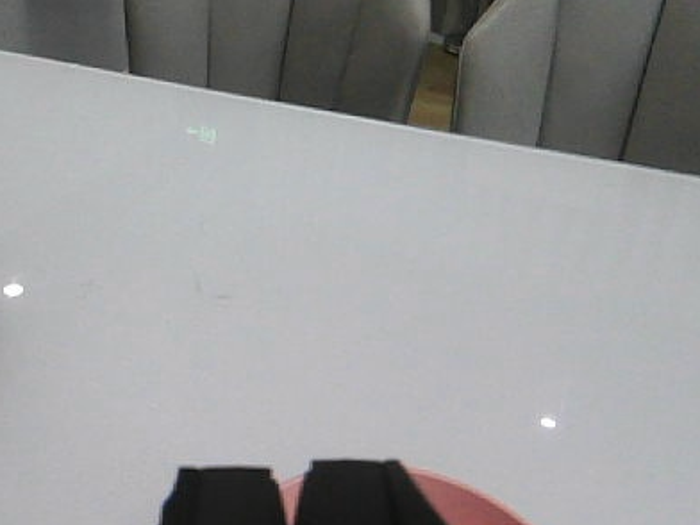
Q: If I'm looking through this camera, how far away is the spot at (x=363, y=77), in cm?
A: The camera sees the spot at (x=363, y=77) at a depth of 134.5 cm.
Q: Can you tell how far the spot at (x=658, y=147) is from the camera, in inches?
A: The depth of the spot at (x=658, y=147) is 50.5 in.
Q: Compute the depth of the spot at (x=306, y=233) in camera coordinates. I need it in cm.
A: The spot at (x=306, y=233) has a depth from the camera of 68.1 cm.
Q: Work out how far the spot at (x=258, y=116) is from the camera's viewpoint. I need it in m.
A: From where the picture was taken, the spot at (x=258, y=116) is about 0.896 m away.
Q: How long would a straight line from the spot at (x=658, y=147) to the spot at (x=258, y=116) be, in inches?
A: The actual distance between the spot at (x=658, y=147) and the spot at (x=258, y=116) is close to 25.5 in.
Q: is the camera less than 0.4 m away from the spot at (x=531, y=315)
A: no
